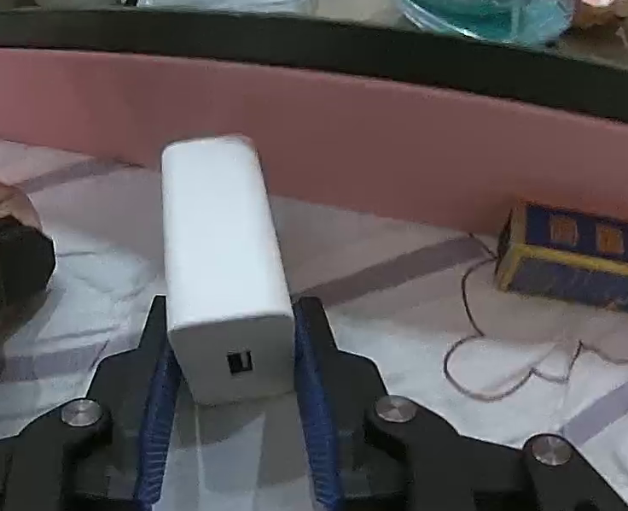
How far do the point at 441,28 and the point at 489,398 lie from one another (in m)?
0.105

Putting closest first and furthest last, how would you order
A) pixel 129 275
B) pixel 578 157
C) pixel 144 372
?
pixel 144 372
pixel 578 157
pixel 129 275

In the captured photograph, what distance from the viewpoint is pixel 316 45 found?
0.343 ft

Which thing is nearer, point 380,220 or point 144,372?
point 144,372

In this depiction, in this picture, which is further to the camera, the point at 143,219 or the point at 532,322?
the point at 143,219

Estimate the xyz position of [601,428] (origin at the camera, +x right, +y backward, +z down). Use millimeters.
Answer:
(69, -108, 43)

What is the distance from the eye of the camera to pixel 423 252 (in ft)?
0.453

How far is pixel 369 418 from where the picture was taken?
79 mm

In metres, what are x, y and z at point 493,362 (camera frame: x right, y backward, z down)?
(0.043, -0.120, 0.026)

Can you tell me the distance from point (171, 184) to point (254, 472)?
0.217ft

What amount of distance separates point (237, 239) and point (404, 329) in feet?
0.168

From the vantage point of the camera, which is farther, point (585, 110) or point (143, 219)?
point (143, 219)

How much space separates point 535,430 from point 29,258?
130mm

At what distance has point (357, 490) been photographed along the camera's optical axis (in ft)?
0.225

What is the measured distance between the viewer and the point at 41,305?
0.133 m

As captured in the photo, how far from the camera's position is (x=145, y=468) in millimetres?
69

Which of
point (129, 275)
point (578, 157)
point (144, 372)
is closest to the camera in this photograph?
point (144, 372)

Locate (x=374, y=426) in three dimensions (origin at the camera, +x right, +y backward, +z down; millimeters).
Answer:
(10, -78, 26)

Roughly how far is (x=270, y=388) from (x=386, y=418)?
4.3 cm

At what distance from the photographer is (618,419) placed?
108mm

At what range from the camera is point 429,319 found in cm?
12.8

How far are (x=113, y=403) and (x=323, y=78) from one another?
78mm

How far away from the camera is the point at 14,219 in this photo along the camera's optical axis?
0.391 ft
